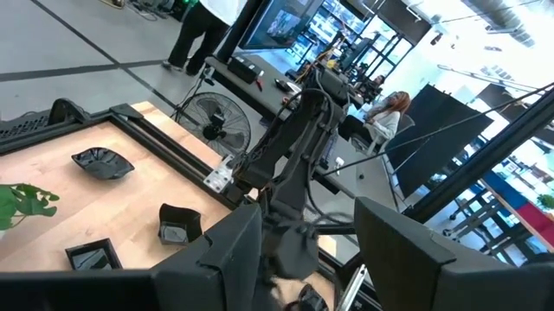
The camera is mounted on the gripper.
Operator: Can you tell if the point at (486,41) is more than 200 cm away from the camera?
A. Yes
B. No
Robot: A
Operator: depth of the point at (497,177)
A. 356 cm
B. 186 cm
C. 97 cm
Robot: A
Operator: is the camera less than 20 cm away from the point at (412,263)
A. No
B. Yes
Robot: B
